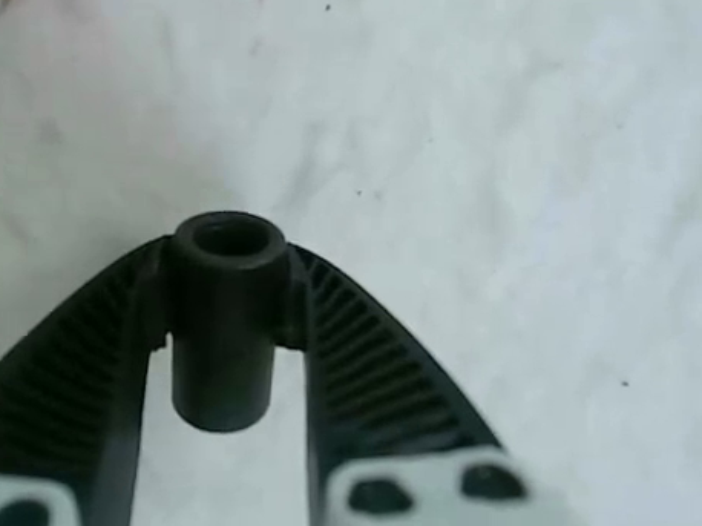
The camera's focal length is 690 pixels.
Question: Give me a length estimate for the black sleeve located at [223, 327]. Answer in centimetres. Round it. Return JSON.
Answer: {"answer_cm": 4}

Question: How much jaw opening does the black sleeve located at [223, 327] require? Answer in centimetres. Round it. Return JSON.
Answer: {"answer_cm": 2}

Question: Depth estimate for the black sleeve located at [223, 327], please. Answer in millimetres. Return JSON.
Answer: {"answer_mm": 122}

